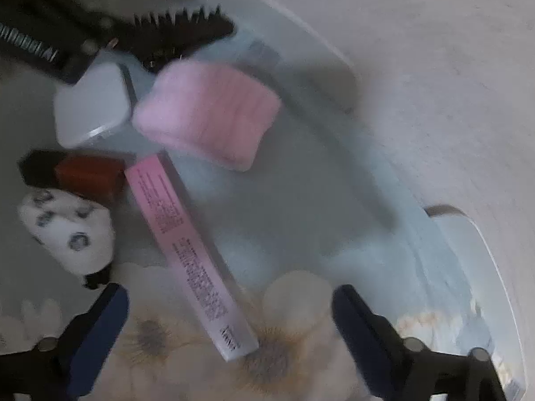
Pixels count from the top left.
Question: With image rows numbered from the top starting at zero, is the row number of the hair clip smaller than that of the pink tube?
Answer: Yes

Question: After applying np.flipud to the image, which would appear higher, the hair clip or the pink tube?
Answer: The pink tube

